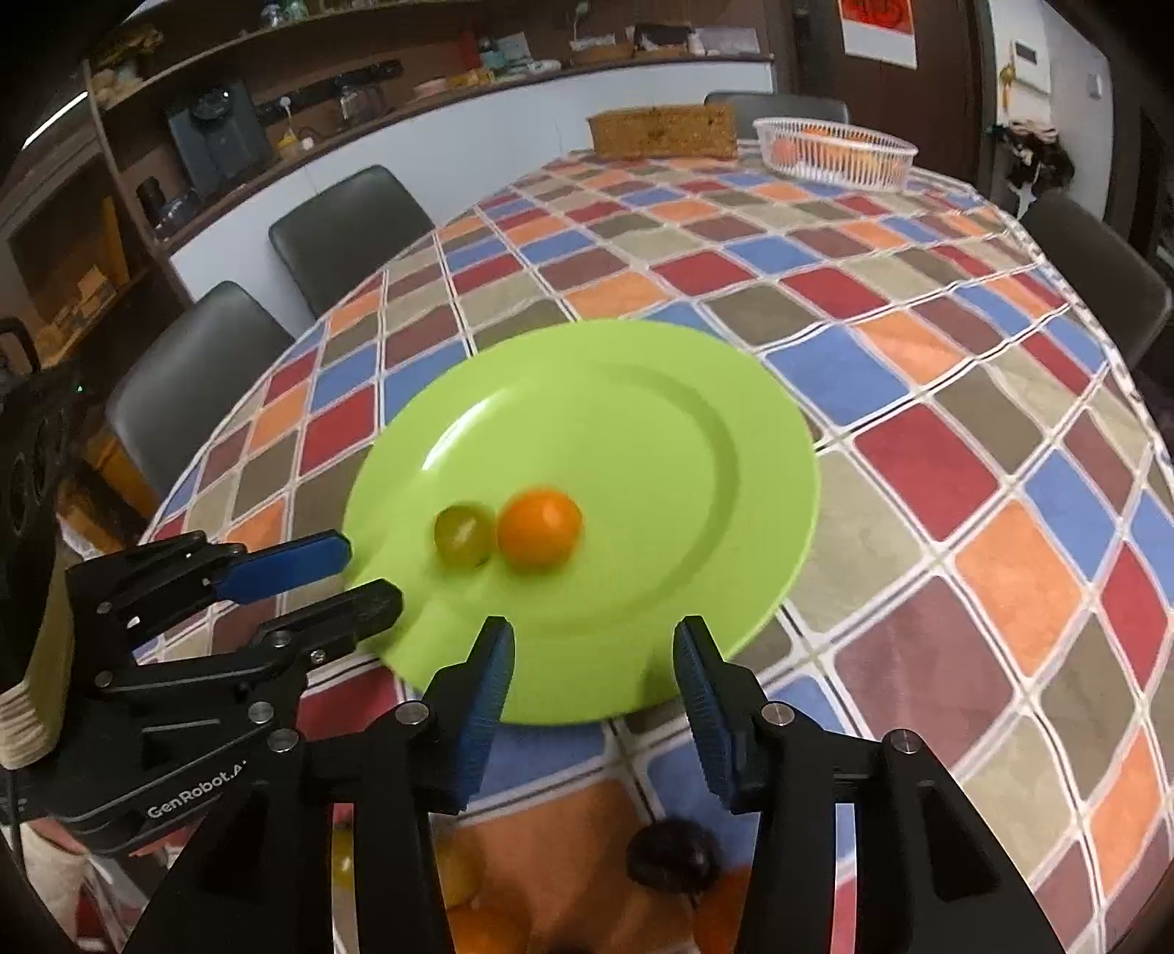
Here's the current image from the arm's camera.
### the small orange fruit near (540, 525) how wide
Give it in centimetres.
approximately 3.3 centimetres

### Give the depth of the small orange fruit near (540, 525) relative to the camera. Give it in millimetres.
approximately 169 millimetres

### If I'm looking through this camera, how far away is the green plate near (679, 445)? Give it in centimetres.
approximately 20.7 centimetres

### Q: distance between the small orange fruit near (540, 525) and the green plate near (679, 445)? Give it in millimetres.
approximately 79 millimetres

